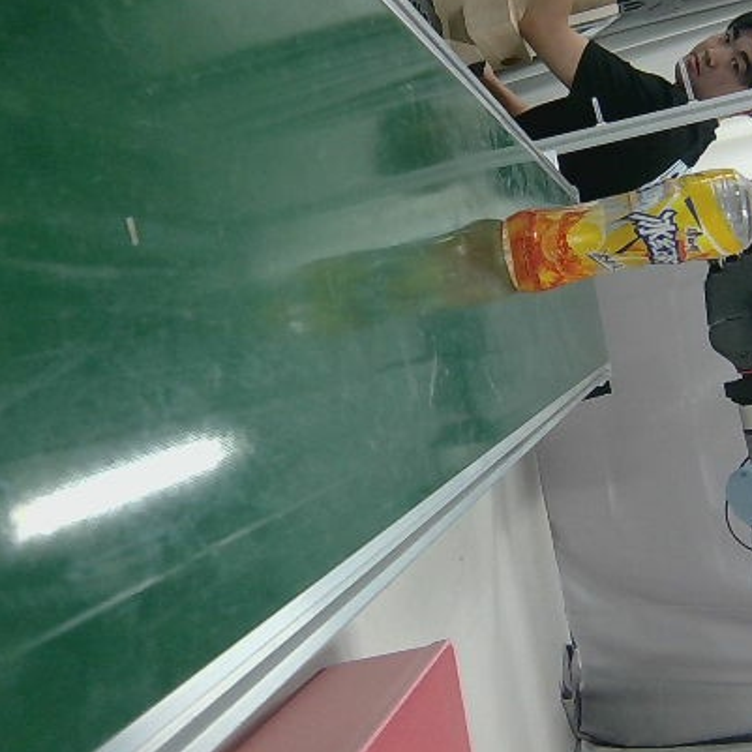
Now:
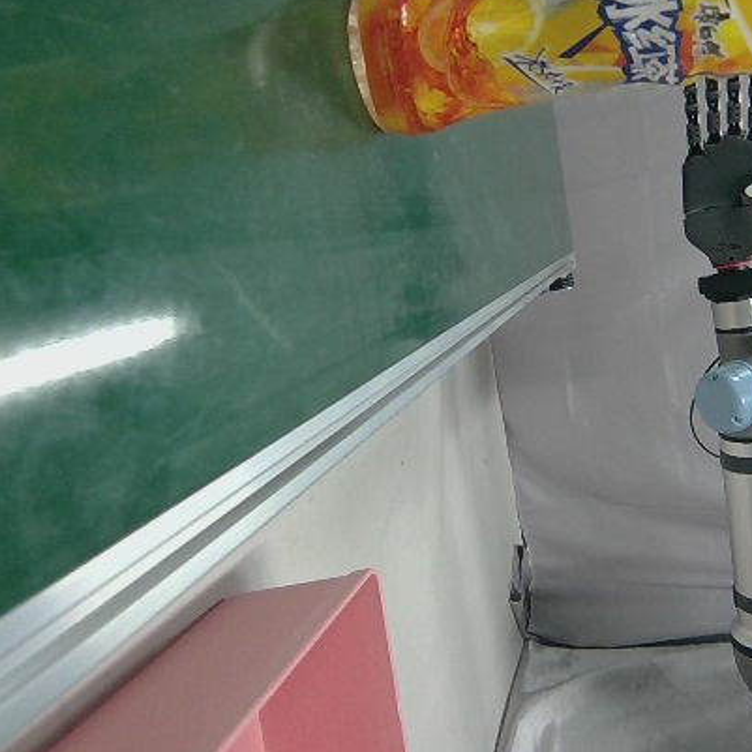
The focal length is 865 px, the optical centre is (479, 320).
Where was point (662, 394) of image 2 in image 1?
[699, 494]
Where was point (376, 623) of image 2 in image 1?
[452, 689]
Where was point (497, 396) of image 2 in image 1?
[543, 499]
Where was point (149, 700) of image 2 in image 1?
[277, 743]
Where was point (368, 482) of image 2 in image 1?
[433, 575]
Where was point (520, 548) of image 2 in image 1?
[569, 648]
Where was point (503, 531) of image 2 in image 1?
[553, 630]
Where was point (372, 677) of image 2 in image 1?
[450, 739]
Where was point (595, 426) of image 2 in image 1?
[636, 526]
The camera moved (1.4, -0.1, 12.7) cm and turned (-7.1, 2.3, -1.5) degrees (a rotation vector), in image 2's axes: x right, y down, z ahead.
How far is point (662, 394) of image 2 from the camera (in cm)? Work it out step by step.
In image 1: (699, 494)
Lens distortion: small
Without the rotation = (699, 494) rotated by (7.1, -2.3, 1.5) degrees = (656, 389)
Parallax in x = 656 - 662 = -6 px, too small to triangulate
Depth by eye ~ 155.4 cm
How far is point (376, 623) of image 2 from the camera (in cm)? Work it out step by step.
In image 1: (452, 689)
Lens distortion: small
Without the rotation = (452, 689) rotated by (7.1, -2.3, 1.5) degrees = (411, 568)
Parallax in y = 568 - 623 = -55 px
Pixels from centre = 568 - 320 = 248 px
Depth = (focal length * move down - pixels from centre * move ahead) / parallax = (865 * (-0.1) - 248 * 12.7) / (-55) = (-86.5 - 3149.6) / (-55) = -3236.1 / (-55) = 58.8 cm
